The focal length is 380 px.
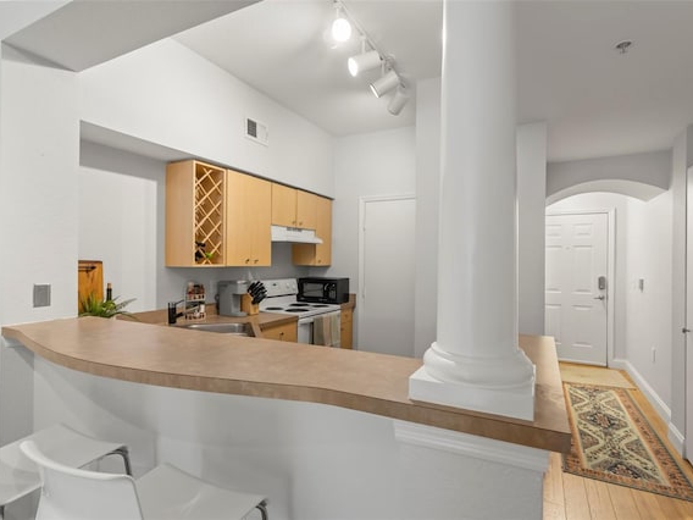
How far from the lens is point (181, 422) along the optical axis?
1372 millimetres

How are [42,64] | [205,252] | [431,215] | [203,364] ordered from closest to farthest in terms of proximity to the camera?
[203,364]
[42,64]
[431,215]
[205,252]

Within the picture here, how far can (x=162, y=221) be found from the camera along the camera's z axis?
9.82ft

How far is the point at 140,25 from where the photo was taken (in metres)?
1.62

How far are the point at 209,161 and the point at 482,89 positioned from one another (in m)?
2.51

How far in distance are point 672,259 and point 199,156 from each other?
154 inches

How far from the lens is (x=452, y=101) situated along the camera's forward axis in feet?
3.06

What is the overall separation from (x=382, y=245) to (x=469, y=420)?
3496 millimetres

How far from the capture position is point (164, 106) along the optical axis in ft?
8.50

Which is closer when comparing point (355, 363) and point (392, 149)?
point (355, 363)

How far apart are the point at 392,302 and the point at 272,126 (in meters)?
2.17

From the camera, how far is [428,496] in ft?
2.90

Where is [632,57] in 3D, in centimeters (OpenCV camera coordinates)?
(151, -107, 198)

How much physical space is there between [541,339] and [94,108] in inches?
107

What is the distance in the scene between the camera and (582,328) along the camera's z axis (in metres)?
5.02

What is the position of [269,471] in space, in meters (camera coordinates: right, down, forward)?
(-0.24, 0.67, 1.22)

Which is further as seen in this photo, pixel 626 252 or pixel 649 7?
pixel 626 252

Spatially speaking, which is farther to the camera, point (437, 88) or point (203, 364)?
point (437, 88)

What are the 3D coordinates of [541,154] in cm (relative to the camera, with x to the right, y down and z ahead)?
(149, -81, 288)

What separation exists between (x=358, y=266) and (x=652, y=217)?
3137 millimetres

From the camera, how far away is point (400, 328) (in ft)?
13.6

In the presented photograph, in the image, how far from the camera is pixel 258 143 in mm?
3369

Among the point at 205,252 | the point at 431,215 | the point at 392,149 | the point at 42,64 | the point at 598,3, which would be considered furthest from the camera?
the point at 392,149
